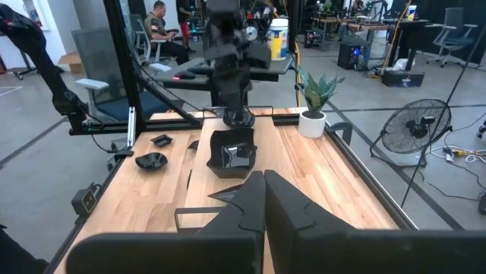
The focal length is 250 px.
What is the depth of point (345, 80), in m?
4.371
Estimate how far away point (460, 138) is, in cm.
259.2
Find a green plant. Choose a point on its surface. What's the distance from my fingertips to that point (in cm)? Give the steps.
Where the fingertips would meet: pixel (265, 181), depth ~ 10.9 cm
Green plant: pixel (317, 92), depth ~ 82.5 cm
Forward = object depth - fingertip depth = 82.5 - 10.9 = 71.6 cm
Right of the fingertips ~ 24.7 cm
Down from the fingertips ~ -17.5 cm
Total distance = sqrt(forward**2 + right**2 + down**2) = sqrt(71.6**2 + 24.7**2 + (-17.5)**2) = 77.7 cm
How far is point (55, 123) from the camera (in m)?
2.938
